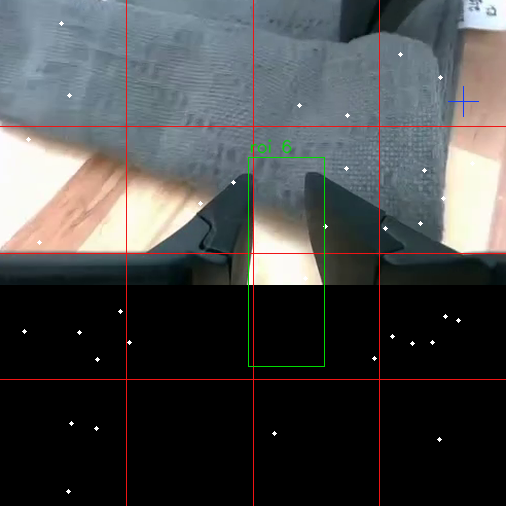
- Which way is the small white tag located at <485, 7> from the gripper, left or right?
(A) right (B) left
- A
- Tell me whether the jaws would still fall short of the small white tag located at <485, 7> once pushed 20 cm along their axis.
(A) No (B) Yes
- A
